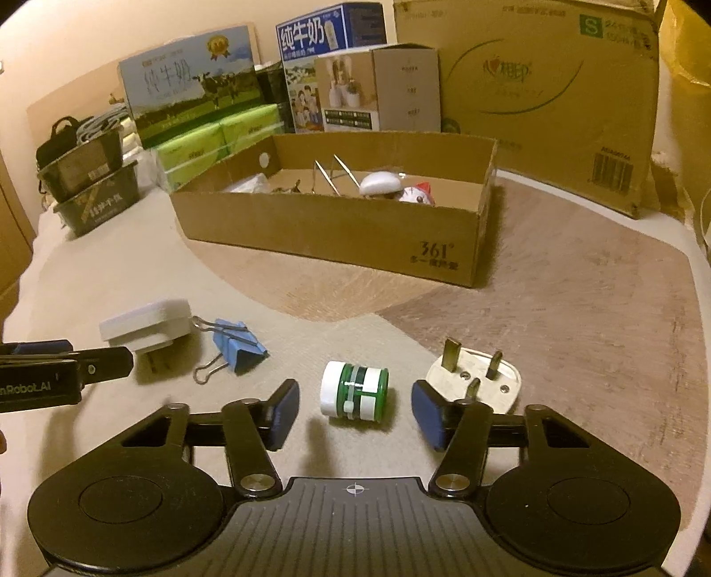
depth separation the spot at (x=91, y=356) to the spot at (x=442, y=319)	9.5 cm
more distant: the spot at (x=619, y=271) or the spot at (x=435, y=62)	the spot at (x=435, y=62)
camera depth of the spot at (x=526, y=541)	3.8 cm
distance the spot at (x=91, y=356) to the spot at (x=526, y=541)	20.0 cm
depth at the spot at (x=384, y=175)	28.7 cm
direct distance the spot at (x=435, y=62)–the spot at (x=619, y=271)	38.5 cm
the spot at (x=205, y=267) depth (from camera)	32.1 cm
